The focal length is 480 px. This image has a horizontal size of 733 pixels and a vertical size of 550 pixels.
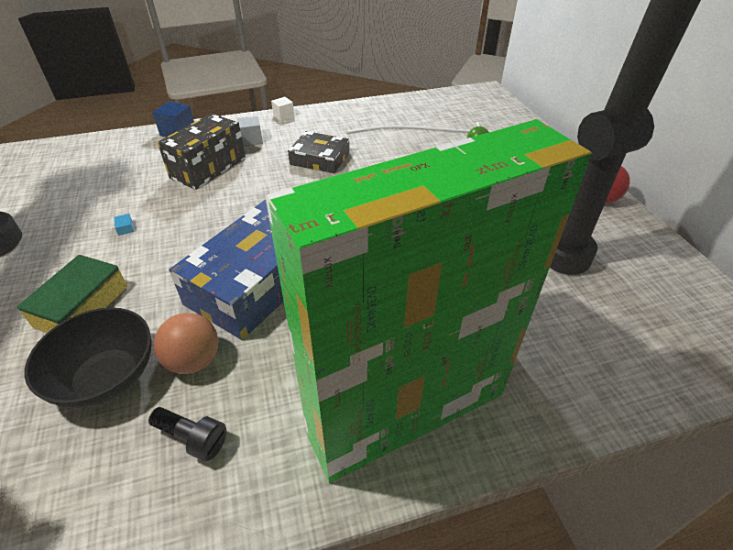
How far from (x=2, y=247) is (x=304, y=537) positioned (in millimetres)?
586

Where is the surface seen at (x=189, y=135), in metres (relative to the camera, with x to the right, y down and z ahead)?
(-0.291, -0.229, 0.788)

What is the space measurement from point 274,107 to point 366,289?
0.779 meters

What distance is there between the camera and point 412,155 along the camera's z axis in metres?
0.312

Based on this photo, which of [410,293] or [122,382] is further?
[122,382]

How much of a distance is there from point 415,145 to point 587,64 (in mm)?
333

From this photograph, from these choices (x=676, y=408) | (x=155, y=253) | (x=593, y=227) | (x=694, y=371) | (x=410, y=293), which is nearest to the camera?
(x=410, y=293)

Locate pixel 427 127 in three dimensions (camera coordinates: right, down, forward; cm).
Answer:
(12.0, -28.9, 94.3)

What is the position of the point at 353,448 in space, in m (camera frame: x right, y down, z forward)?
(-0.012, 0.155, 0.429)

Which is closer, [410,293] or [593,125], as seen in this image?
[410,293]

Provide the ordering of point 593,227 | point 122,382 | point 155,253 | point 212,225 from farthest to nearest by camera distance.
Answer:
point 212,225, point 155,253, point 593,227, point 122,382

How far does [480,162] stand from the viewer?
30.5cm

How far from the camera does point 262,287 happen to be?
1.854ft

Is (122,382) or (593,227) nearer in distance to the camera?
(122,382)

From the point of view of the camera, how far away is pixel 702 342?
57.3 cm

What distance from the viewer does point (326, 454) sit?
41.1 cm

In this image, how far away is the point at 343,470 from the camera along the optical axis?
1.473 feet

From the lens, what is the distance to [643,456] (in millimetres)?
919

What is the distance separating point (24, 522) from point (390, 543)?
3.293ft

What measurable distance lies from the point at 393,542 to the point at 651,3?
1.244 m

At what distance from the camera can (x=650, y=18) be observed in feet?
1.468

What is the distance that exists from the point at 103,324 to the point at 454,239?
444 millimetres

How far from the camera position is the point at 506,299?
0.388 meters
